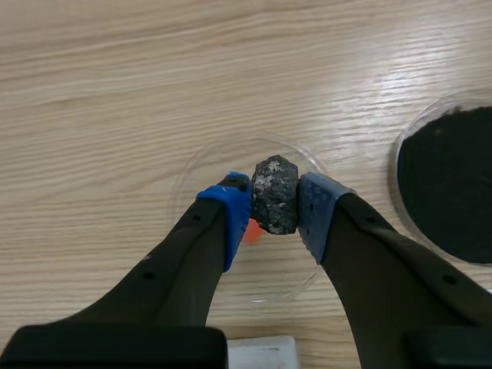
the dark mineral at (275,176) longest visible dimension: 37mm.
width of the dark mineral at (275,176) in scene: 20mm.
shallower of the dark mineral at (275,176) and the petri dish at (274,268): The dark mineral.
